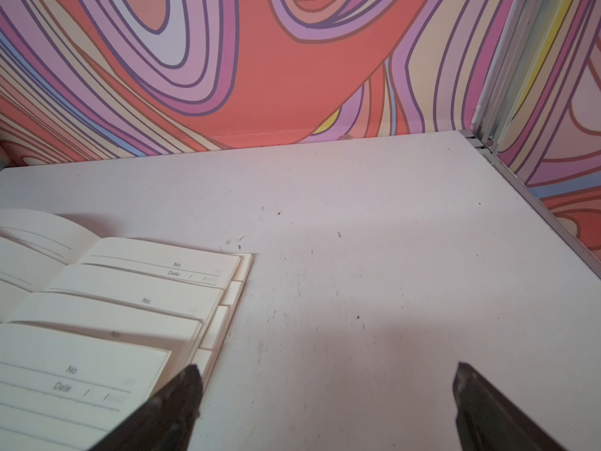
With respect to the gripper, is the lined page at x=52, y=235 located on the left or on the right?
left
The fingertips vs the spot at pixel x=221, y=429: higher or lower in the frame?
higher
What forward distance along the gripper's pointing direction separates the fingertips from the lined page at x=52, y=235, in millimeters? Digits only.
158
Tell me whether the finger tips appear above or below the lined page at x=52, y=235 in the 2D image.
below
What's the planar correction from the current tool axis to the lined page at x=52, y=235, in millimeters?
left 274 / down 28
